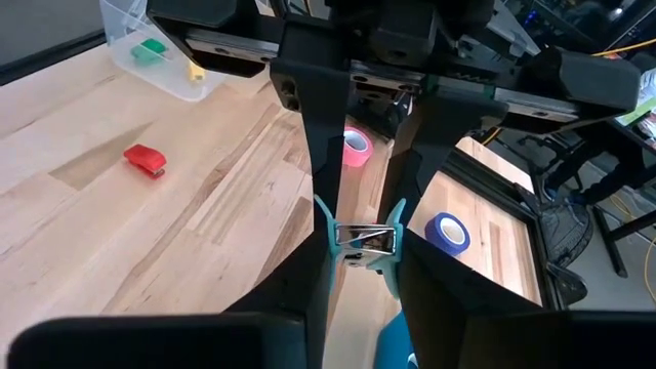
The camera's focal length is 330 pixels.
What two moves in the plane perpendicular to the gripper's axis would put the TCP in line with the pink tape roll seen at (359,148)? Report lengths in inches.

1.0 inches right and 2.7 inches down

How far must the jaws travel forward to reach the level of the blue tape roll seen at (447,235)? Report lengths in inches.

12.8 inches

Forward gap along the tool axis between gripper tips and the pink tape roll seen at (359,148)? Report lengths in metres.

0.406 metres

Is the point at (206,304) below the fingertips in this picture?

yes

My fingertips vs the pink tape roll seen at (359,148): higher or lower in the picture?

lower

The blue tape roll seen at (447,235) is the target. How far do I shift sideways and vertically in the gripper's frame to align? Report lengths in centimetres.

14.8 centimetres right and 17.6 centimetres down

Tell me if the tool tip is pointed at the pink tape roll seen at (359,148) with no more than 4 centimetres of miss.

no

